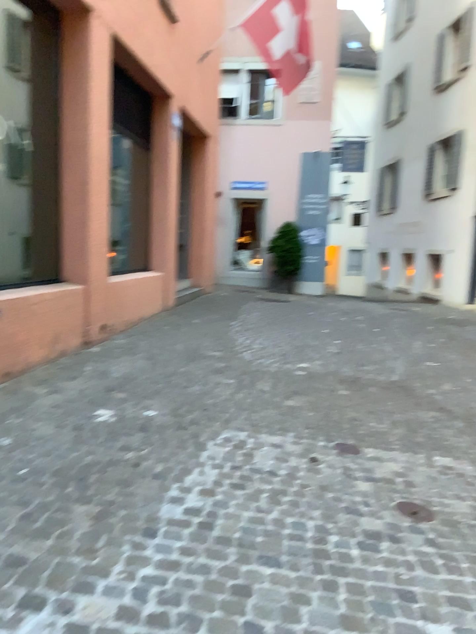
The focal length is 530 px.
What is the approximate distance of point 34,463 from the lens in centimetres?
282

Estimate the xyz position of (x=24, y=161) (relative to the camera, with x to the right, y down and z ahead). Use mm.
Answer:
(-1883, -1324, 4672)

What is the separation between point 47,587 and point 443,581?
159 cm

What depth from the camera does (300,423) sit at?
393 centimetres

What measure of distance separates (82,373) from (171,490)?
2.12 m

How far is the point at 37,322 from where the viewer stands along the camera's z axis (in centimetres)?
462

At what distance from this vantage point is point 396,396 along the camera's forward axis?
4891 millimetres

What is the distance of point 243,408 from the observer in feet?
13.6

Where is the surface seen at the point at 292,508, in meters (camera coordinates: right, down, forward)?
(0.28, 1.00, 2.67)

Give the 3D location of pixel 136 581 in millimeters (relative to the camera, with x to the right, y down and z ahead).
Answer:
(-374, 1012, 1958)

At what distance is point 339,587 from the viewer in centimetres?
208

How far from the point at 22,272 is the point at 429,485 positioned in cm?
378

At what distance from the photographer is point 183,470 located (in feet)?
9.61

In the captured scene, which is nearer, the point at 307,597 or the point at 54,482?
the point at 307,597

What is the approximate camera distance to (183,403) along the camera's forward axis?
13.4 feet

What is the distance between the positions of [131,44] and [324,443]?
2.70m

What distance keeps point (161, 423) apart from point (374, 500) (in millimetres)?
1491

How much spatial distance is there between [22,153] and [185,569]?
12.8 feet

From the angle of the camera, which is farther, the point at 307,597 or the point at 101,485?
the point at 101,485

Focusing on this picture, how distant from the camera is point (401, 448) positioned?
3.67 metres
